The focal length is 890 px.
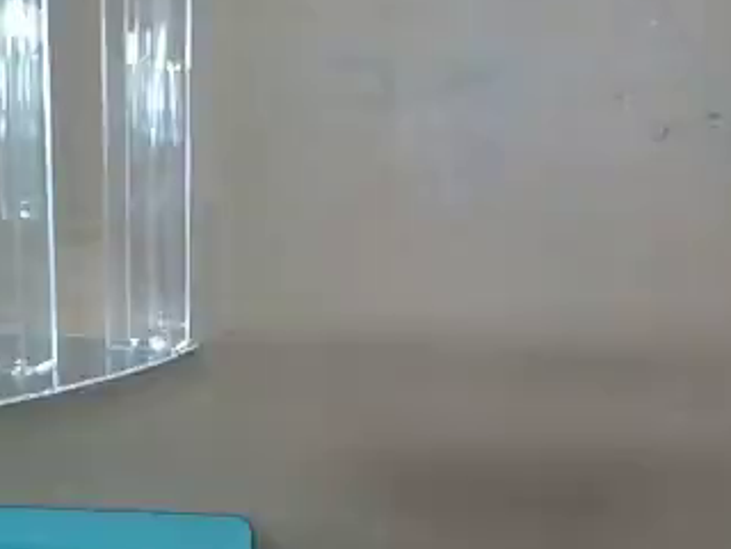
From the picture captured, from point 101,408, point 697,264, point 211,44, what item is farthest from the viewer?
point 101,408

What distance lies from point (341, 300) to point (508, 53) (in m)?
0.196

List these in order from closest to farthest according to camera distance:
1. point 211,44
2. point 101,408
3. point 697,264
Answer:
point 697,264 < point 211,44 < point 101,408

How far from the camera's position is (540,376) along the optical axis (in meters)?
0.591

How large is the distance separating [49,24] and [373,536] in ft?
1.316

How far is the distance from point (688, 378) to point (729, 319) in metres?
0.049

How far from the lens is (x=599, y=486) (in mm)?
592

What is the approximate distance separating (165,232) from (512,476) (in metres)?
0.288

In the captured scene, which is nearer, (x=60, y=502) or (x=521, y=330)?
(x=521, y=330)

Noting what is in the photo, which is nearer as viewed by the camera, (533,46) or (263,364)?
(533,46)

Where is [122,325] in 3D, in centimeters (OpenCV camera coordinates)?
(-16.3, 3.6, 63.5)

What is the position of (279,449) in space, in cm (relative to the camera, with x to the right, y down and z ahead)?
(-5.8, 12.2, 62.6)

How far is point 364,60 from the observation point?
1.935 feet

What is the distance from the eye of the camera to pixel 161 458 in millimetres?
641

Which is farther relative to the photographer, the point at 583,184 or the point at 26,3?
the point at 26,3

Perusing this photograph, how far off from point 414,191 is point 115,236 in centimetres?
20.4

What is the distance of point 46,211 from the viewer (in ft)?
2.075

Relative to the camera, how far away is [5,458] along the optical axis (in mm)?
659

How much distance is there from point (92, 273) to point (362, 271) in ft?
0.599

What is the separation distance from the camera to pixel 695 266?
0.567 m

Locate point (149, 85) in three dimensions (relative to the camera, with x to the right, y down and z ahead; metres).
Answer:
(-0.137, -0.121, 0.614)

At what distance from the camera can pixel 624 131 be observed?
1.856 feet

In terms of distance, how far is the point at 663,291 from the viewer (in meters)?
0.572
